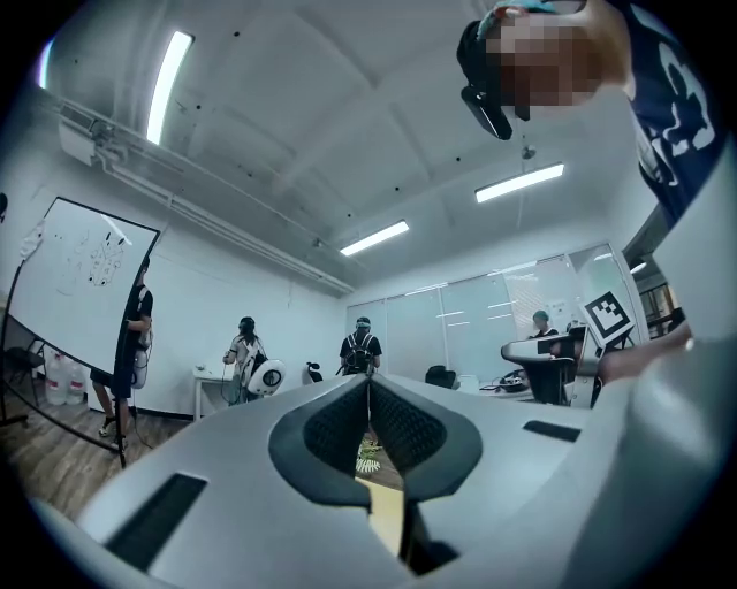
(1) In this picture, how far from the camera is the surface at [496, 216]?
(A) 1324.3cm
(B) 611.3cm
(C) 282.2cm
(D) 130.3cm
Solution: C
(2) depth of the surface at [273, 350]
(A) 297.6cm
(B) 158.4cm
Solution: A
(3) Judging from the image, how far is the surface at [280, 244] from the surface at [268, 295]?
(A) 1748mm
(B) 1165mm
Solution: B
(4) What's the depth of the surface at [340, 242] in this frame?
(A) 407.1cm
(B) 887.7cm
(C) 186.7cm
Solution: A
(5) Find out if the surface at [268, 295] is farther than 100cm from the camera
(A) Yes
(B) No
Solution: A
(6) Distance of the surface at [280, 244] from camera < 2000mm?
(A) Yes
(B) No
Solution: B
